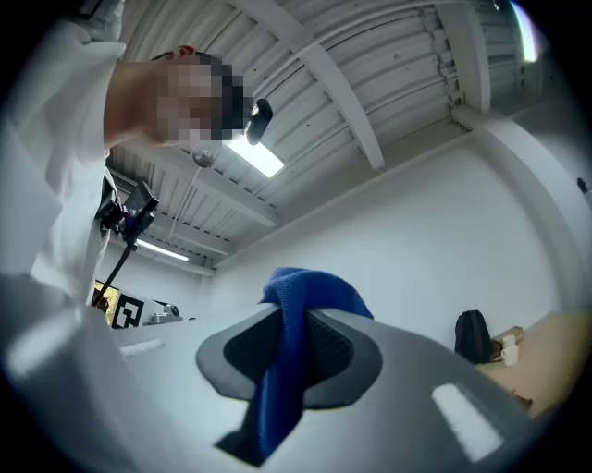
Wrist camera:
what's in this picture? a fisheye view from a gripper with its dark fingertips around a blue cloth, with a person in white leaning in on the left and a white wall and beamed ceiling behind.
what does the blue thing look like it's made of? soft fabric
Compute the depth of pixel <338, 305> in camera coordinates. 0.103 m
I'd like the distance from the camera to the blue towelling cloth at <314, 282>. 0.102 m
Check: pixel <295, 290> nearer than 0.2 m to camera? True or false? true
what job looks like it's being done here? picking up or handling a cloth
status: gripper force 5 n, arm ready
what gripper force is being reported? the gripper force is reported as 5 n.
